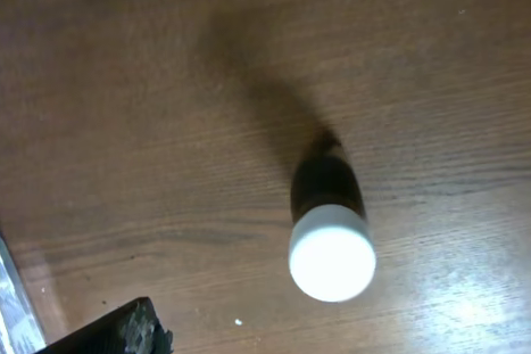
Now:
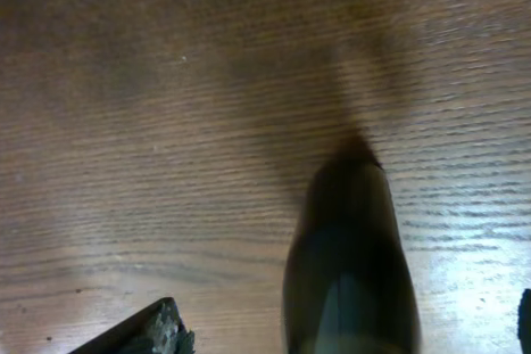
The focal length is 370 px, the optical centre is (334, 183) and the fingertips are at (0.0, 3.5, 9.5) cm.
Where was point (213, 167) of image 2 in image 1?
[235, 156]
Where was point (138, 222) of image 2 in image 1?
[181, 199]
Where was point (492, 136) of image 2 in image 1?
[411, 125]
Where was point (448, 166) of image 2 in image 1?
[387, 146]
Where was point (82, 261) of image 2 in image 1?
[137, 232]
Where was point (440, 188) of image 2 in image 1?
[384, 161]
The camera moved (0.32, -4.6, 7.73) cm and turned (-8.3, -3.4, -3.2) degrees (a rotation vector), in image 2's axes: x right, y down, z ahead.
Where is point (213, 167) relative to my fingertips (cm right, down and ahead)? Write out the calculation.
In image 1: (235, 156)
Lens distortion: small
Without the rotation = (235, 156) rotated by (8.3, 3.4, 3.2) degrees = (259, 97)
Shift in y = 97 - 167 = -70 px
Pixels from centre = 97 - 183 = -86 px
Depth = (focal length · move down - pixels from centre · move ahead) / shift = (370 · (-4.6) - (-86) · 7.73) / (-70) = (-1702 - (-664.78)) / (-70) = -1037.22 / (-70) = 14.8 cm
Right of the camera = (x - centre x) · depth / focal length = (213 - 334) · 14.8 / 370 = -4.8 cm
Down from the camera = (y - centre y) · depth / focal length = (167 - 183) · 14.8 / 370 = -0.6 cm
Offset = (right, down, depth) - fingertips = (-4.8, -0.6, 14.8) - (0.0, 3.5, 9.5) = (-4.8, -4.1, 5.3) cm
Between the fingers? no
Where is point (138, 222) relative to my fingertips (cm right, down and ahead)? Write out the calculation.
In image 1: (181, 199)
Lens distortion: small
Without the rotation = (181, 199) rotated by (8.3, 3.4, 3.2) degrees = (206, 138)
Shift in y = 138 - 222 = -84 px
Pixels from centre = 138 - 183 = -45 px
Depth = (focal length · move down - pixels from centre · move ahead) / shift = (370 · (-4.6) - (-45) · 7.73) / (-84) = (-1702 - (-347.85)) / (-84) = -1354.15 / (-84) = 16.1 cm
Right of the camera = (x - centre x) · depth / focal length = (138 - 334) · 16.1 / 370 = -8.5 cm
Down from the camera = (y - centre y) · depth / focal length = (222 - 183) · 16.1 / 370 = 1.7 cm
Offset = (right, down, depth) - fingertips = (-8.5, 1.7, 16.1) - (0.0, 3.5, 9.5) = (-8.5, -1.8, 6.6) cm
Between the fingers? no
